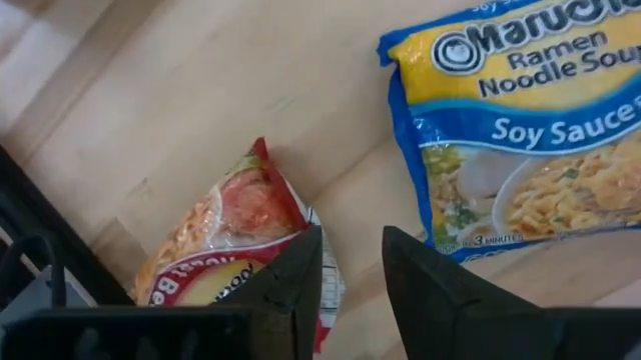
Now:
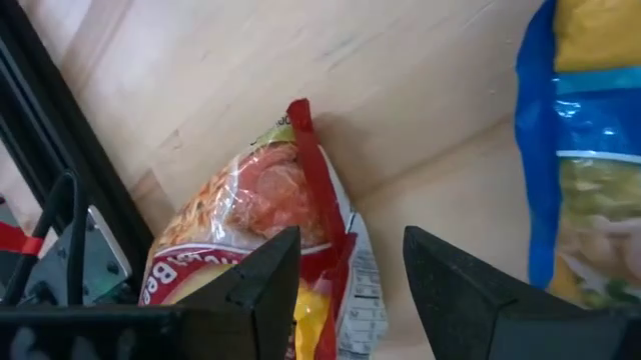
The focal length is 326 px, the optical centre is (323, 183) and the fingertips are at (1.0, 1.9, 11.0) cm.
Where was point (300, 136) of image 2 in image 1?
[263, 163]
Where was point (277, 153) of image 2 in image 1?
[249, 176]
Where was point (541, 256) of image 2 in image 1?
[424, 207]
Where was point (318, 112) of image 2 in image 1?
[272, 146]
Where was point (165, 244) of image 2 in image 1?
[164, 263]
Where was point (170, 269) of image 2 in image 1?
[172, 281]
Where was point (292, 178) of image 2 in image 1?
[263, 192]
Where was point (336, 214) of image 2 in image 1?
[298, 213]
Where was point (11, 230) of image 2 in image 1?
out of view
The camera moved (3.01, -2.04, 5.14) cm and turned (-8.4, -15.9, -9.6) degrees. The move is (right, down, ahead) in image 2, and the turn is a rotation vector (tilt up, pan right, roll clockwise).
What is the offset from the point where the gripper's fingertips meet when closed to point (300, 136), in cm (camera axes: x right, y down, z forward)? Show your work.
In image 1: (263, 163)
Lens distortion: small
With the camera's turn undone = (263, 163) rotated by (8.4, 15.9, 9.6) degrees = (362, 112)
Parallax in x = 362 - 300 = 62 px
Pixels from centre = 362 - 323 = 39 px
Depth = (focal length * move right - pixels from centre * move ahead) / parallax = (326 * 3.01 - 39 * 5.14) / 62 = (981.26 - 200.46) / 62 = 780.8 / 62 = 12.6 cm
Right of the camera = (x - centre x) * depth / focal length = (300 - 323) * 12.6 / 326 = -0.9 cm
Down from the camera = (y - centre y) * depth / focal length = (136 - 183) * 12.6 / 326 = -1.8 cm
Offset = (right, down, depth) - fingertips = (-0.9, -1.8, 12.6) - (1.0, 1.9, 11.0) = (-1.9, -3.7, 1.6) cm
Would closing now pinch that exact spot? no
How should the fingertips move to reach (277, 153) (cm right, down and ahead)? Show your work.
In image 1: (249, 176)
Lens distortion: small
With the camera's turn undone = (249, 176) rotated by (8.4, 15.9, 9.6) degrees = (346, 124)
Parallax in x = 346 - 277 = 69 px
Pixels from centre = 346 - 323 = 23 px
Depth = (focal length * move right - pixels from centre * move ahead) / parallax = (326 * 3.01 - 23 * 5.14) / 69 = (981.26 - 118.22) / 69 = 863.04 / 69 = 12.5 cm
Right of the camera = (x - centre x) * depth / focal length = (277 - 323) * 12.5 / 326 = -1.8 cm
Down from the camera = (y - centre y) * depth / focal length = (153 - 183) * 12.5 / 326 = -1.2 cm
Offset = (right, down, depth) - fingertips = (-1.8, -1.2, 12.5) - (1.0, 1.9, 11.0) = (-2.8, -3.1, 1.5) cm
Would closing now pinch that exact spot? no
